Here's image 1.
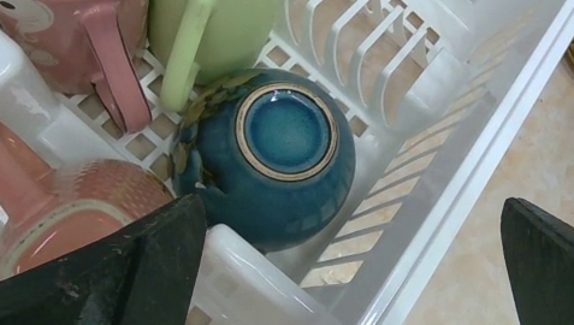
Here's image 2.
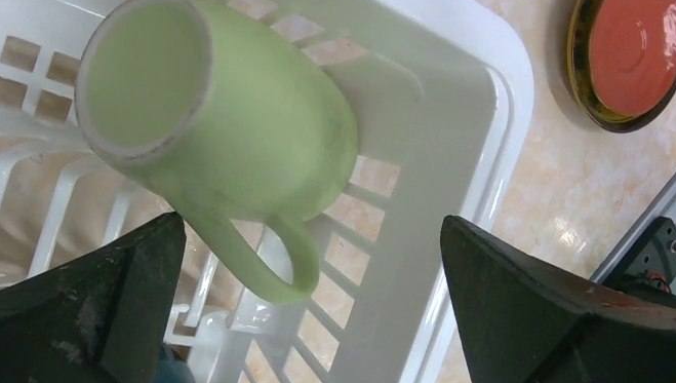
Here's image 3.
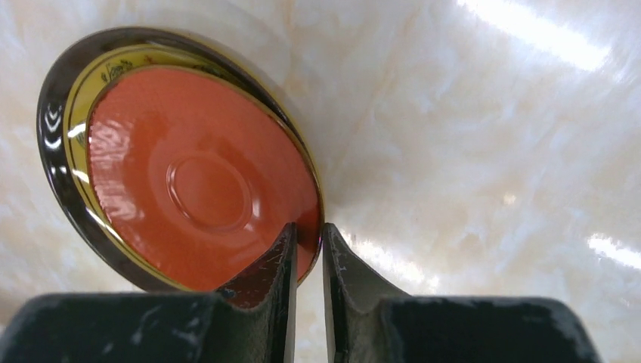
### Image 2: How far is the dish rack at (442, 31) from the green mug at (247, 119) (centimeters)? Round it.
roughly 7 centimeters

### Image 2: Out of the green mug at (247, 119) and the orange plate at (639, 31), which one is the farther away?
the orange plate

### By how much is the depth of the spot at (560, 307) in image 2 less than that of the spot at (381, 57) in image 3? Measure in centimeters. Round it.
5 centimeters

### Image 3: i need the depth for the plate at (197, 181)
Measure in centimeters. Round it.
roughly 16 centimeters

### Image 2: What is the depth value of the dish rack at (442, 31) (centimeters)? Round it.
roughly 14 centimeters

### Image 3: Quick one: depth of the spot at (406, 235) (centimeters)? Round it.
roughly 16 centimeters

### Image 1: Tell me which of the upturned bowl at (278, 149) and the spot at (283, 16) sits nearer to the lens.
the upturned bowl at (278, 149)

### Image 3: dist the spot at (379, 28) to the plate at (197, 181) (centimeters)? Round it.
roughly 11 centimeters

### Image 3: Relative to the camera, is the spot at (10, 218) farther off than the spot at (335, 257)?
yes

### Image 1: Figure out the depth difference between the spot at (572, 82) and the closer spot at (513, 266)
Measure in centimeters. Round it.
roughly 35 centimeters

